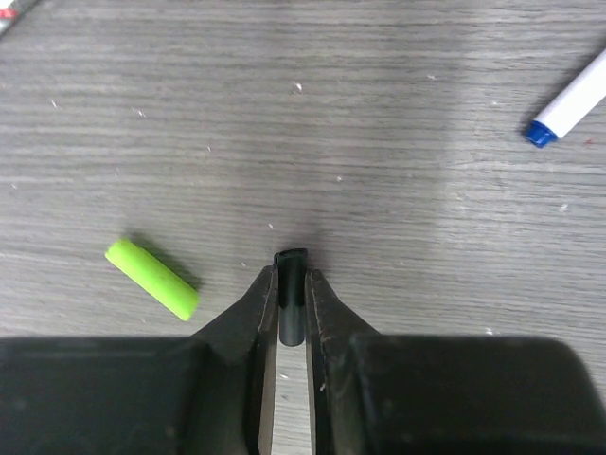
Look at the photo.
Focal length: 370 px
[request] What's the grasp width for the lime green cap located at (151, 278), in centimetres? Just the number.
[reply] 1.3
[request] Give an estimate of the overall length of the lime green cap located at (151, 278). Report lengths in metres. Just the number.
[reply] 0.043
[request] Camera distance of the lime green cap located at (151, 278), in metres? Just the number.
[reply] 0.150
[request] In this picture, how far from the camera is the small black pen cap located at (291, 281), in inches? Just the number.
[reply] 5.6
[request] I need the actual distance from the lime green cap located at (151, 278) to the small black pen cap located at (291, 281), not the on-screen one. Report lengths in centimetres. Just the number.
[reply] 5.7
